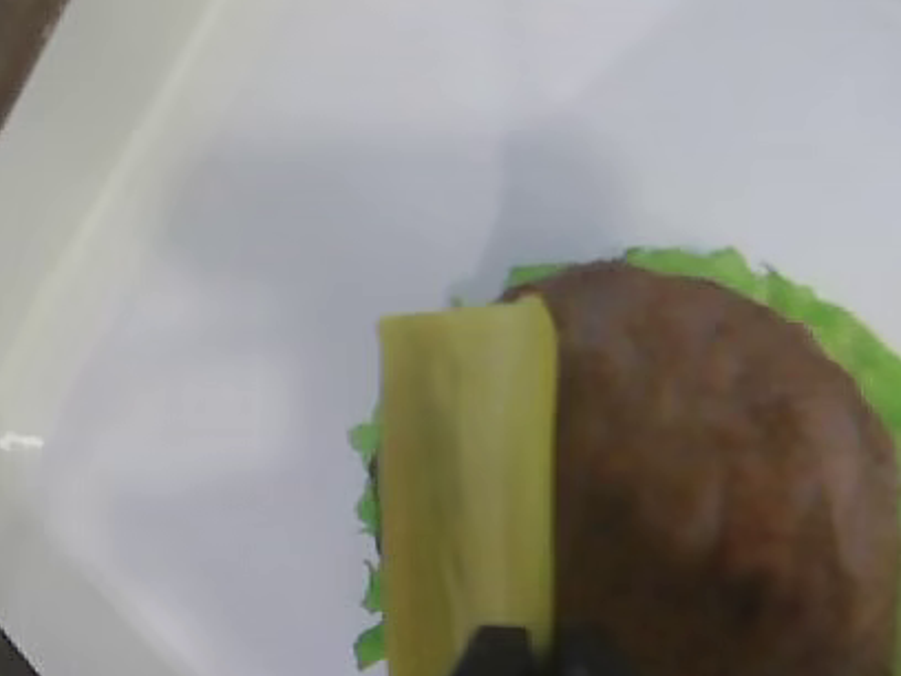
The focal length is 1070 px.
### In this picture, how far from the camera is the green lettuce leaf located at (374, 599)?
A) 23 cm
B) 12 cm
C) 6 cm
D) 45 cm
A

